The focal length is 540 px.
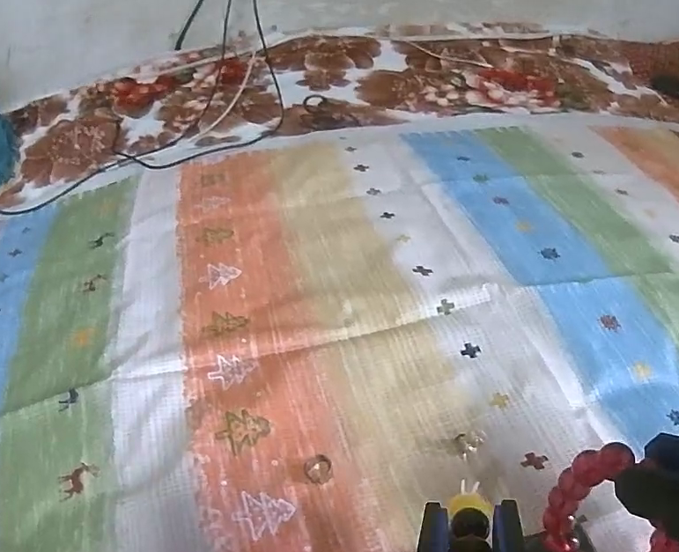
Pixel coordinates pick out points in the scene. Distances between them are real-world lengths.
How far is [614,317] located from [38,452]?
0.52m

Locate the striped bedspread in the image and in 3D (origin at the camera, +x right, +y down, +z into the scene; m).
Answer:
(370, 300), at (0.028, 0.022, 0.483)

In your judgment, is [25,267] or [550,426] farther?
[25,267]

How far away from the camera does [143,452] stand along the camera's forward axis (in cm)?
36.6

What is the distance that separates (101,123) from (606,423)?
0.89 m

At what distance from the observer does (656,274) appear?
19.90 inches

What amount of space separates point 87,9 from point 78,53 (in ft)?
0.30

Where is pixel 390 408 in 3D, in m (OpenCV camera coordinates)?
(0.037, 0.097, 0.391)

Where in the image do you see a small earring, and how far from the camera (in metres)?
[466,443], 0.359 metres

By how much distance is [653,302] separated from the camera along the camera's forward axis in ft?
1.54

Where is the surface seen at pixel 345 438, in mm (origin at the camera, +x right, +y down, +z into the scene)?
(3, 114, 371)

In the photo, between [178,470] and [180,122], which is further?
[180,122]

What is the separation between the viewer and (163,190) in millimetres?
673

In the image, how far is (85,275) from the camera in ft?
1.80

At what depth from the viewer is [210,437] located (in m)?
0.37

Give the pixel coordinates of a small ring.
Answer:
(315, 467)

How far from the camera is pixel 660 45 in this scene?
40.65 inches

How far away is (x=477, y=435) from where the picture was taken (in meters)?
0.36

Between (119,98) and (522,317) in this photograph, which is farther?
(119,98)

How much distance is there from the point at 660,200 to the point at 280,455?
0.60 m
